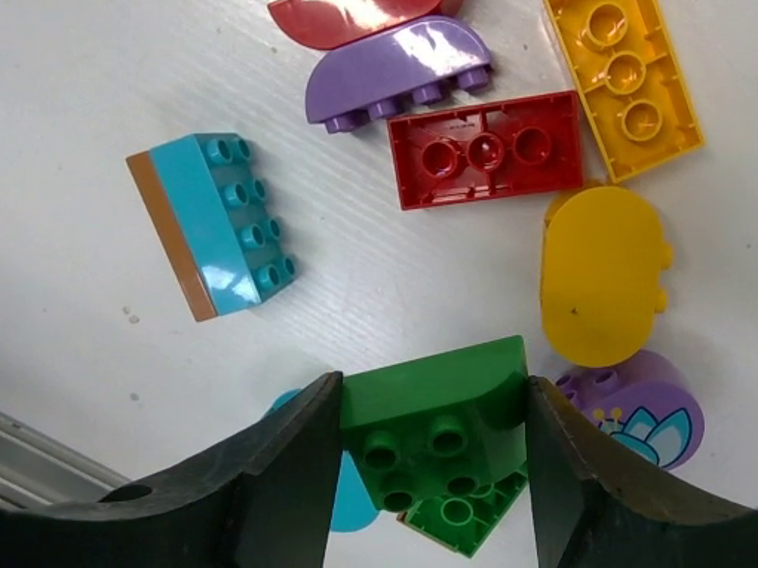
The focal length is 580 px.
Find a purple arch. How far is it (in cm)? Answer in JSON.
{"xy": [399, 74], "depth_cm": 18.3}
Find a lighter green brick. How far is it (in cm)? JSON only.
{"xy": [473, 519], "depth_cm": 23.4}
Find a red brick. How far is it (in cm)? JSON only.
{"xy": [485, 149], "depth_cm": 20.0}
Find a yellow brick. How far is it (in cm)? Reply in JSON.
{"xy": [622, 67], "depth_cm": 18.7}
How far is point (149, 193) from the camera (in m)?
0.205
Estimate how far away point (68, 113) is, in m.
0.230
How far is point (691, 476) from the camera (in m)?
0.250
